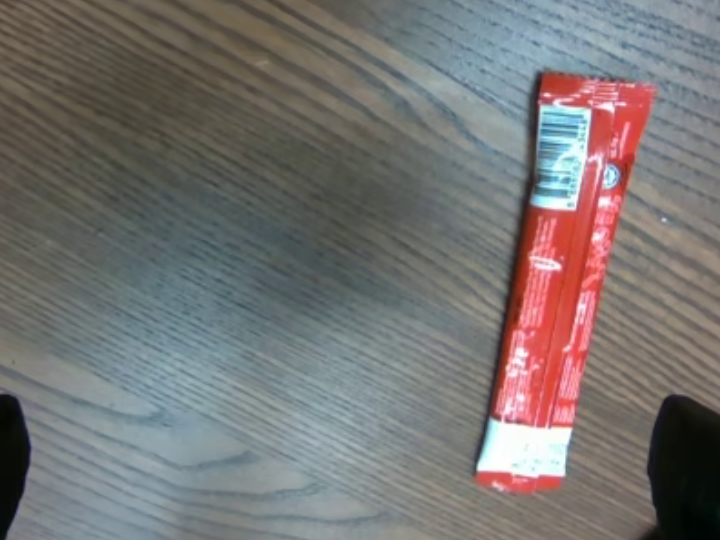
> Is the gap between the fingertips and the barcode at pixel (564, 120) smaller than 7 cm?
no
